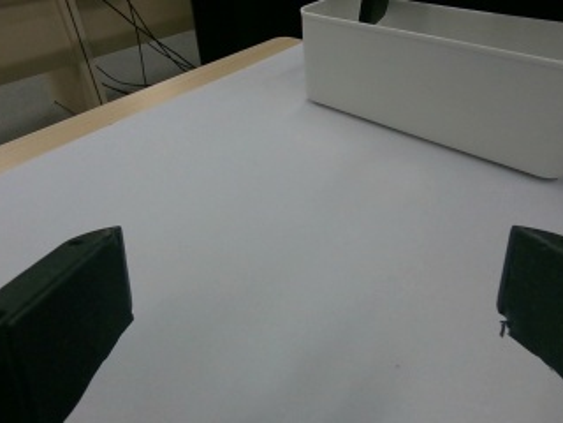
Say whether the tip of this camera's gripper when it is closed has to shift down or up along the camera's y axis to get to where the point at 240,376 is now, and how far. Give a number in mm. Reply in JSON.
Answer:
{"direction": "down", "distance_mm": 76}

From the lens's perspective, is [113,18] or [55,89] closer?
[113,18]

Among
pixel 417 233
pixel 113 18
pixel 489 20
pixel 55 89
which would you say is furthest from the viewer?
pixel 55 89

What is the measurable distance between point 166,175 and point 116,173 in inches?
1.70

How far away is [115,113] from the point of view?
0.46 meters

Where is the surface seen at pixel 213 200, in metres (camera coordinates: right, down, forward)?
(-0.053, -0.009, 0.303)

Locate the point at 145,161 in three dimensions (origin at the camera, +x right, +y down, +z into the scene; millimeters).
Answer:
(-123, -45, 346)

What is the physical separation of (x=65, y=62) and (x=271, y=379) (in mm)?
1688

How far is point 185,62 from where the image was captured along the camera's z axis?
1.71 m

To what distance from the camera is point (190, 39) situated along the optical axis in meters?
1.71

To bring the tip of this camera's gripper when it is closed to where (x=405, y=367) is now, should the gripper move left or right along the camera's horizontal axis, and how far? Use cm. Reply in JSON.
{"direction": "right", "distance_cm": 5.4}

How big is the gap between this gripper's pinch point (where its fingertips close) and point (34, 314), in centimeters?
7.3

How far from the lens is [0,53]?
52.22 inches

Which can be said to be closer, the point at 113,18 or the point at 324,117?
the point at 324,117

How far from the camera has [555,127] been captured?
28.4 centimetres

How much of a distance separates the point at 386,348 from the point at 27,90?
2.37 meters

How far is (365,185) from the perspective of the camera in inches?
12.49

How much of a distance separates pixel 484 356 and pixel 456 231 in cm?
9.8

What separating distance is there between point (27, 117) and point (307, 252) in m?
2.05

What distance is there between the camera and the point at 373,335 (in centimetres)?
21.1

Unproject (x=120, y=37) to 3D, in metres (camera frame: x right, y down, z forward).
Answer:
(-0.649, -0.699, 1.534)

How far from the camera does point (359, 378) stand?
192mm

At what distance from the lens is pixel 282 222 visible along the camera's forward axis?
0.925 feet

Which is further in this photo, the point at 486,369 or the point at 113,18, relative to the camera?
the point at 113,18

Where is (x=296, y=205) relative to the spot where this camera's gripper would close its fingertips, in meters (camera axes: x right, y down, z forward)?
(0.001, -0.012, 0.184)

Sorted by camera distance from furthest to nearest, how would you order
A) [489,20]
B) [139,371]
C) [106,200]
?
[489,20] → [106,200] → [139,371]

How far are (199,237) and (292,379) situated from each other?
0.12 m
